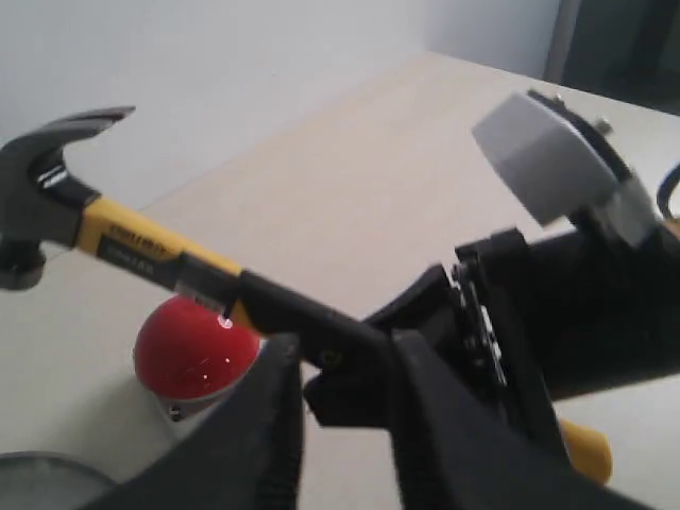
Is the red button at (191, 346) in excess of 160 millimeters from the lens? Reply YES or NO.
YES.
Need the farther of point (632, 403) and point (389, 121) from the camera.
point (389, 121)
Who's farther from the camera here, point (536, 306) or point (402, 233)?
point (402, 233)
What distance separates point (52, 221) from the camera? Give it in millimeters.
234
